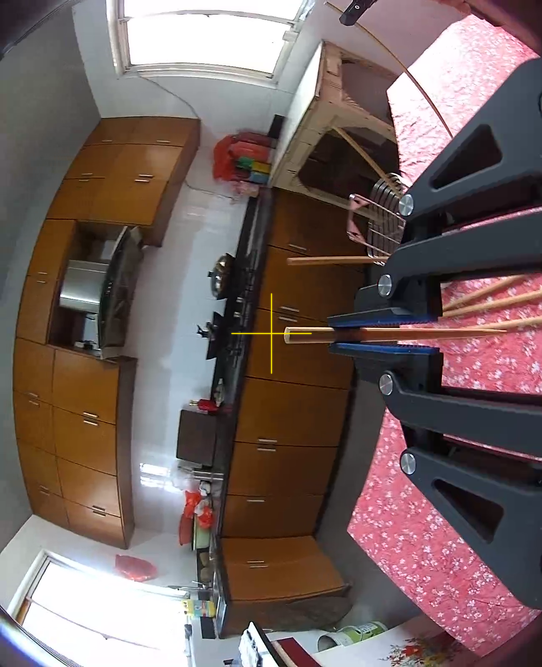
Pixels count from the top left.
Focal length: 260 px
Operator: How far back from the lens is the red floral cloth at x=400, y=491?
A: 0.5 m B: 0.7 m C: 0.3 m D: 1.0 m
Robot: C
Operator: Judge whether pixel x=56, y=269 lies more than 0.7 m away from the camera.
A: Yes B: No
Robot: A
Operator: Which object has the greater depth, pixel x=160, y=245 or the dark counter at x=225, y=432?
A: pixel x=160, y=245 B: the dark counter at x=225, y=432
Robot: A
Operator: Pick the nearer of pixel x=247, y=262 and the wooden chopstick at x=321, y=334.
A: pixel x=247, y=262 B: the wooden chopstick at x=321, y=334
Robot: B
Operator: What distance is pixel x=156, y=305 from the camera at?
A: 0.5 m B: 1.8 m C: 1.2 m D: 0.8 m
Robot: B
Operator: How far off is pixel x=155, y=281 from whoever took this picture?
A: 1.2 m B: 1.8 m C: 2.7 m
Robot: B
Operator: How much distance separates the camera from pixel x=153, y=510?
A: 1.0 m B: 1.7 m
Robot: B
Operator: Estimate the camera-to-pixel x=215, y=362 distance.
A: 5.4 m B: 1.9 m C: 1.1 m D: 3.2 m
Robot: B
